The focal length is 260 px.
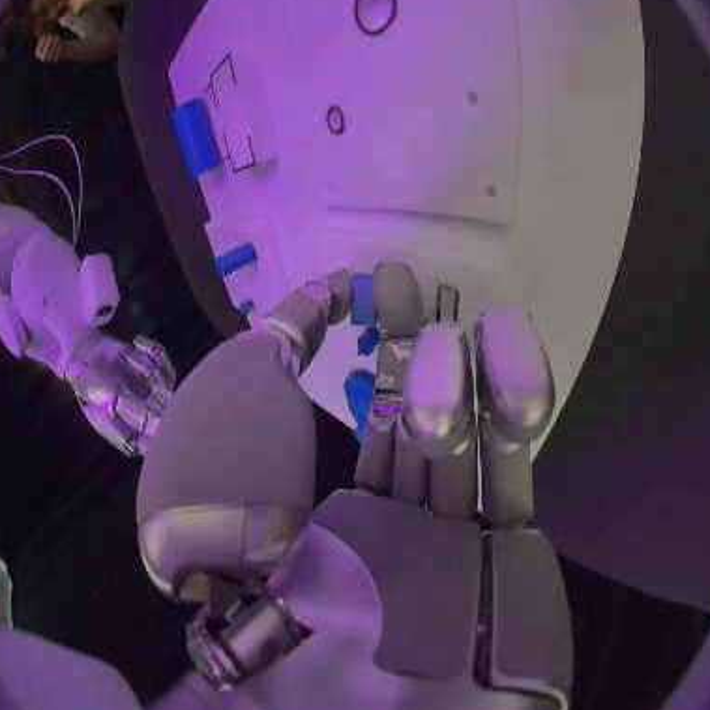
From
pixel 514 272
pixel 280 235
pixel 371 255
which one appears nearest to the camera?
pixel 514 272

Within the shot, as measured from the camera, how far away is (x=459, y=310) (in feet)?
0.429

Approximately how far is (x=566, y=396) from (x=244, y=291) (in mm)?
342

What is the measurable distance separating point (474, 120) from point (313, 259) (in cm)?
14.2

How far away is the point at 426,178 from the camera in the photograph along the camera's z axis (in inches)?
4.12

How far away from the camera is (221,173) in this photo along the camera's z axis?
0.226m

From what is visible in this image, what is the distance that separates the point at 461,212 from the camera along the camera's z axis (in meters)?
0.102

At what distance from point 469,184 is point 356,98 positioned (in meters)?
0.065

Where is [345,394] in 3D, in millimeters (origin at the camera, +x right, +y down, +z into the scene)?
(-9, 31, 247)

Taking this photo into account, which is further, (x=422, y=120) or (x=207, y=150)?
(x=207, y=150)

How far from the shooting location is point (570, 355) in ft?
0.334

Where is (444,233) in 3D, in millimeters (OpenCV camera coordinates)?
(45, -48, 117)

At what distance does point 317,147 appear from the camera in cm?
13.4

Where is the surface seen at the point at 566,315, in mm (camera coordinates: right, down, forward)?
(99, -14, 95)

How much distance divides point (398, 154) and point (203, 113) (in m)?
0.214

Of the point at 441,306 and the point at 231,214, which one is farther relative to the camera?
the point at 231,214

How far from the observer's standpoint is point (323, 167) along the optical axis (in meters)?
0.140

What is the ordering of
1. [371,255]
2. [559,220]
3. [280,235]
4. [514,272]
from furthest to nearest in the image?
[280,235] > [371,255] > [514,272] > [559,220]

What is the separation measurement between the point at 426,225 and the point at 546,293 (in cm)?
6.5

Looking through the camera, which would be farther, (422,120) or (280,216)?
(280,216)

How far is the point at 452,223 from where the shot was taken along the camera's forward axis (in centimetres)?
11.2

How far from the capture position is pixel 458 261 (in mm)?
119

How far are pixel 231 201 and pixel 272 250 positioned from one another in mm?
82
